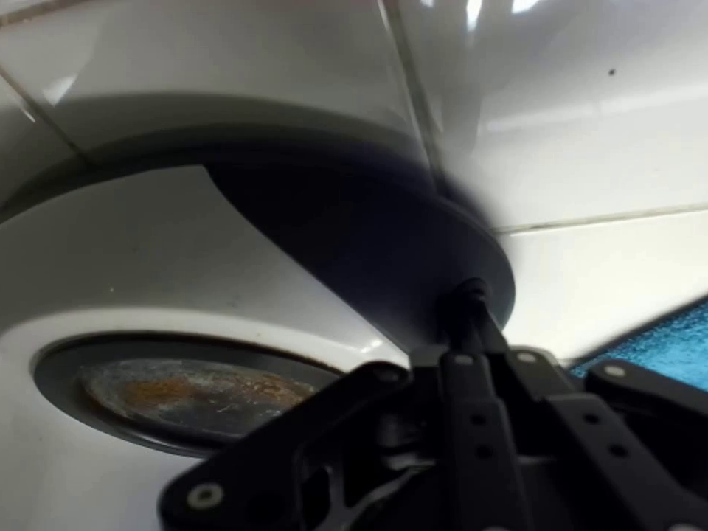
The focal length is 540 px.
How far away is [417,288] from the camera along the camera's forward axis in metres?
0.17

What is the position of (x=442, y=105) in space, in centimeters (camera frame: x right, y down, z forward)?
(2.5, -4.4, 15.0)

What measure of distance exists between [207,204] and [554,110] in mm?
100

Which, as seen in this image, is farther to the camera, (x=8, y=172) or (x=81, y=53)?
(x=8, y=172)

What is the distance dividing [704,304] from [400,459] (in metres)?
0.17

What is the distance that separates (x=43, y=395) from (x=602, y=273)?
0.22m

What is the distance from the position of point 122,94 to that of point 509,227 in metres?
0.13

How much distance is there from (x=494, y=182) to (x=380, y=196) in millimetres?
41

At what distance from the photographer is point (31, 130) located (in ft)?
0.57

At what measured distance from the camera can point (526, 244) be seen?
0.20 metres

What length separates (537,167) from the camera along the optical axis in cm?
16.6

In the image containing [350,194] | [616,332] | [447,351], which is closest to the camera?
[447,351]

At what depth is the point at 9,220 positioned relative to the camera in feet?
0.56

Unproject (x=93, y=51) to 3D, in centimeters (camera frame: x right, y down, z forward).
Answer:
(-6.9, -5.7, 14.6)

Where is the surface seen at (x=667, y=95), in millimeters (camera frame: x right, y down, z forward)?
(82, -45, 141)

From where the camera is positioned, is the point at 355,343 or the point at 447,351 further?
the point at 355,343

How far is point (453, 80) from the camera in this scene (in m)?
0.14

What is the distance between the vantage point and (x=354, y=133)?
0.530 feet

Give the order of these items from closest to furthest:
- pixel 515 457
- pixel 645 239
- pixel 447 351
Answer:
pixel 515 457 → pixel 447 351 → pixel 645 239

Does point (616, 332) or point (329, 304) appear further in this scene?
point (616, 332)

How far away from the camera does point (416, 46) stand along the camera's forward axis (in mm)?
135

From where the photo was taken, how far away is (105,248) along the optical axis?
16.0 centimetres

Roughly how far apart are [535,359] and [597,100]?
0.238 ft
